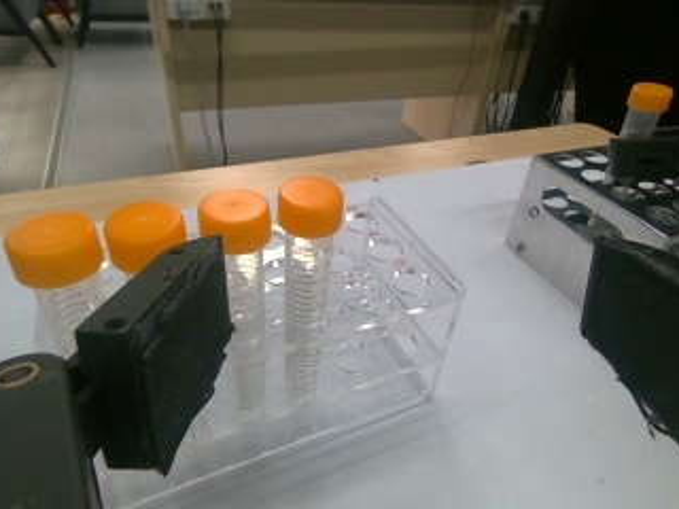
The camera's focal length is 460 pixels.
Give me the range from the camera to pixel x=128, y=151. Give it in inches. No need to be exact. Digits only.
78
Give me the range from the camera to pixel x=329, y=420. Give it in inches. No need to be exact. Digits only.
8
Give me the range from the camera to pixel x=334, y=24. Give it in inches. No need to be exact. Digits only.
56
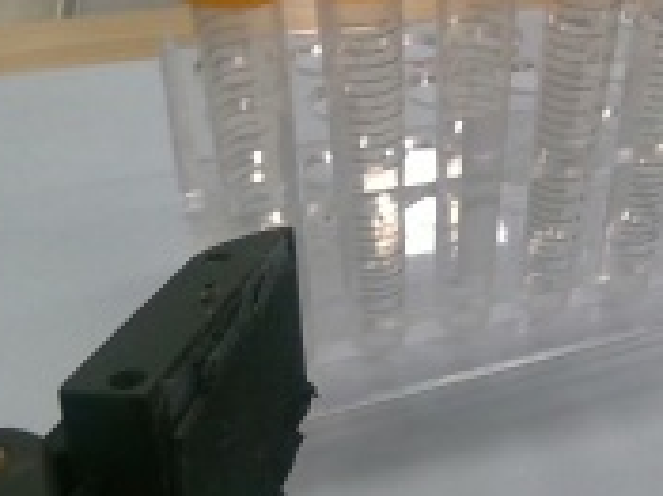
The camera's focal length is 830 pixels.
Give me the range from the camera to pixel x=327, y=285. Give it in inches. No need to be exact. Digits only.
8
Give me the range from the camera to pixel x=153, y=111. Give it in inches. No need to be exact. Digits only.
14
Give me the range from the camera to pixel x=115, y=111. Give it in inches. No need to be exact. Digits only.
14
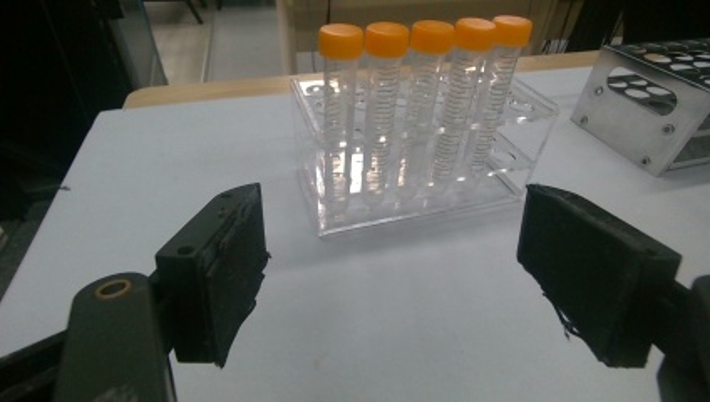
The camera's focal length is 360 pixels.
Give me the range from the camera to pixel x=439, y=123. Give it in inches. No need to be exact. Digits only.
8
Give me the range from the camera to pixel x=665, y=151. Give it in inches. No need to be exact. Digits only.
11
Give me the range from the camera to pixel x=469, y=273. Give it in inches. No need to be exact. Digits only.
8
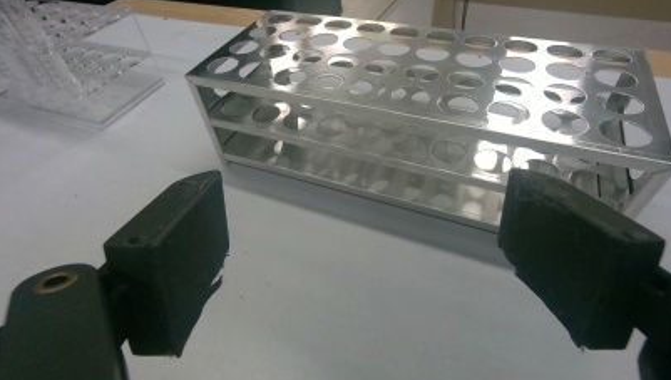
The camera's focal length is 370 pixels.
Give me the range from the camera to the steel rack at pixel x=435, y=119. Give it in inches. No need to be exact. Digits only.
7
Give me the range from the camera to pixel x=94, y=201. Give it in inches. No need to be exact. Digits only.
10
Give me the range from the camera to pixel x=479, y=320. Give it in inches. No need to be exact. Digits only.
7
